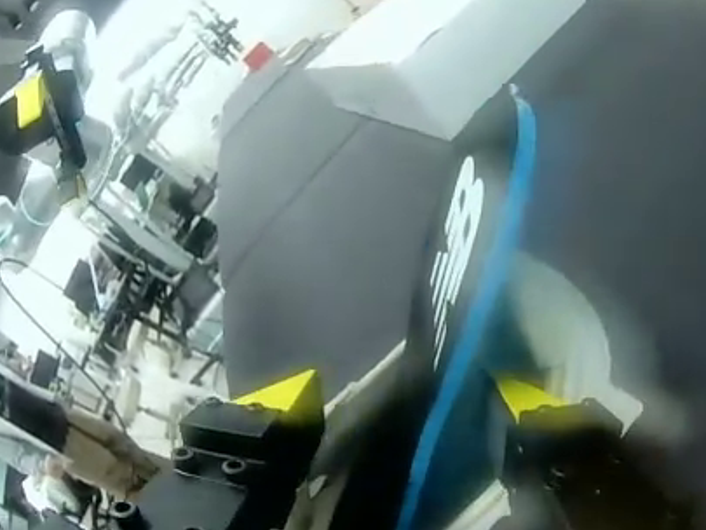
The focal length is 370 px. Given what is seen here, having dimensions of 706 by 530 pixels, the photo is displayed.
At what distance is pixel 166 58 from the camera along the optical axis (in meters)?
1.76

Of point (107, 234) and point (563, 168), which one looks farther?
point (107, 234)

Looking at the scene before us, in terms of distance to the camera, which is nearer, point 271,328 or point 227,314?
point 271,328

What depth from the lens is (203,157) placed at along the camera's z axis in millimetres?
4029

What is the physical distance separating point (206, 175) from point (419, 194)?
4.37 m

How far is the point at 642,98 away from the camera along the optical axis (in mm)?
201

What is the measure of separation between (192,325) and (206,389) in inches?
20.77

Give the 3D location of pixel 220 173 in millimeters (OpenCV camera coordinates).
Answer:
(-445, -292, 1140)

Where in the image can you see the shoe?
(574,342)

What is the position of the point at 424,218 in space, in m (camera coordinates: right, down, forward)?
(0.062, -0.041, 0.318)

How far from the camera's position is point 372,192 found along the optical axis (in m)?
0.40

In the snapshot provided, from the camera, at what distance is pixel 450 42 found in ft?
0.97

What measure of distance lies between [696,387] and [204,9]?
1.75m

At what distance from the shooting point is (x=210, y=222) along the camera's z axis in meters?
2.28

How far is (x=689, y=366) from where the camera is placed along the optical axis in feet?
0.39

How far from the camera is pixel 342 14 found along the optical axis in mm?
3907

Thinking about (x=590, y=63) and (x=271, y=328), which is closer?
(x=590, y=63)

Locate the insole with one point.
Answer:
[454, 239]

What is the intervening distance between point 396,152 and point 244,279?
286 mm
